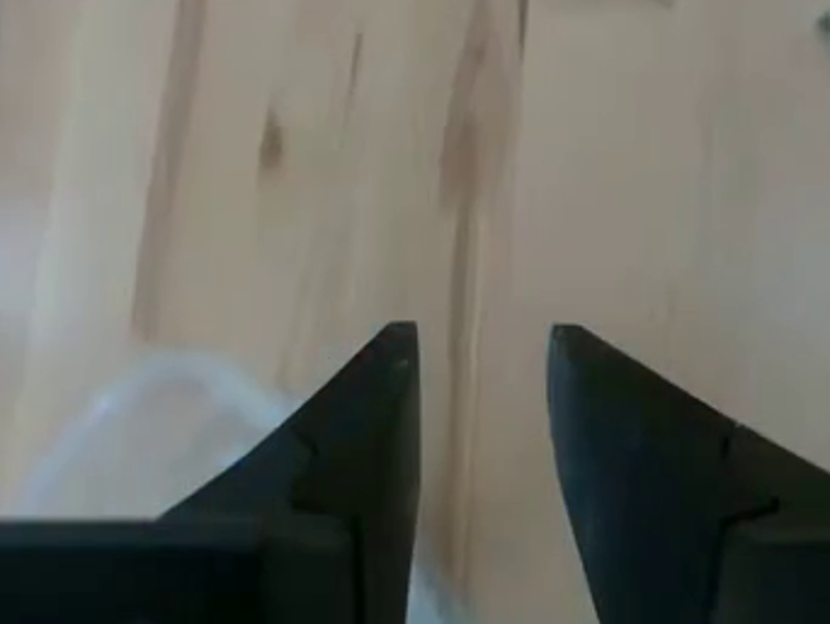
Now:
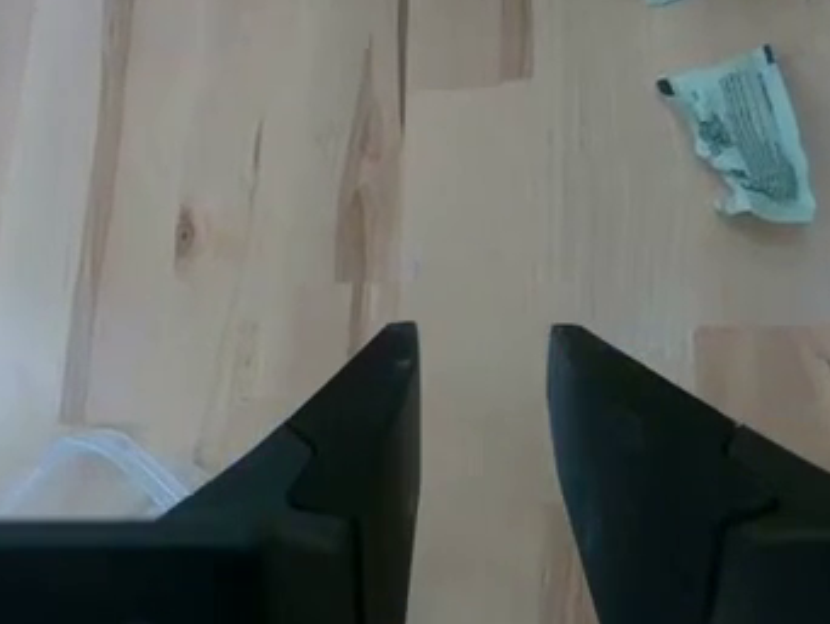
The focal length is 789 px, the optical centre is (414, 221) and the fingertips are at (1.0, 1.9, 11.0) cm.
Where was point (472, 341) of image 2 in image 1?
[588, 284]
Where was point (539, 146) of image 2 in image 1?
[679, 79]
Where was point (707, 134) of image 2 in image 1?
out of view
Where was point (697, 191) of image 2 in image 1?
out of view
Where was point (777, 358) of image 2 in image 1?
out of view
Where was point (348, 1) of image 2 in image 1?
out of view
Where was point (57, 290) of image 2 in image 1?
[128, 193]
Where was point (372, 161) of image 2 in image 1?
[485, 81]
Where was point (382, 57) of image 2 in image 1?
out of view
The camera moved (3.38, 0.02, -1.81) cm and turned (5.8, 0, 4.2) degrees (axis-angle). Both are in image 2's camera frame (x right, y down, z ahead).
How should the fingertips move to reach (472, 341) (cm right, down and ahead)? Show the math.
In image 1: (588, 284)
Lens distortion: small
Without the rotation = (588, 284) rotated by (-5.8, 0, -4.2) degrees = (597, 352)
Parallax in x = 597 - 472 = 125 px
Pixels from centre = 597 - 414 = 183 px
Depth = (focal length * move right - pixels from centre * move ahead) / parallax = (789 * 3.38 - 183 * (-1.81)) / 125 = (2666.82 - (-331.23)) / 125 = 2998.05 / 125 = 24.0 cm
Right of the camera = (x - centre x) * depth / focal length = (472 - 414) * 24.0 / 789 = 1.8 cm
Down from the camera = (y - centre y) * depth / focal length = (341 - 221) * 24.0 / 789 = 3.7 cm
From the fingertips = (right, down, depth) - fingertips = (1.8, 3.7, 24.0) - (1.0, 1.9, 11.0) = (0.8, 1.8, 13.0) cm
Between the fingers? no
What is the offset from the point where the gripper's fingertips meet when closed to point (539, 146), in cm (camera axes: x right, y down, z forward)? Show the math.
In image 1: (679, 79)
Lens distortion: small
Without the rotation = (679, 79) rotated by (-5.8, 0, -4.2) degrees = (667, 142)
Parallax in x = 667 - 539 = 128 px
Pixels from centre = 667 - 414 = 253 px
Depth = (focal length * move right - pixels from centre * move ahead) / parallax = (789 * 3.38 - 253 * (-1.81)) / 128 = (2666.82 - (-457.93)) / 128 = 3124.75 / 128 = 24.4 cm
Right of the camera = (x - centre x) * depth / focal length = (539 - 414) * 24.4 / 789 = 3.9 cm
Down from the camera = (y - centre y) * depth / focal length = (146 - 221) * 24.4 / 789 = -2.3 cm
From the fingertips = (right, down, depth) - fingertips = (3.9, -2.3, 24.4) - (1.0, 1.9, 11.0) = (2.9, -4.2, 13.4) cm
Between the fingers? no
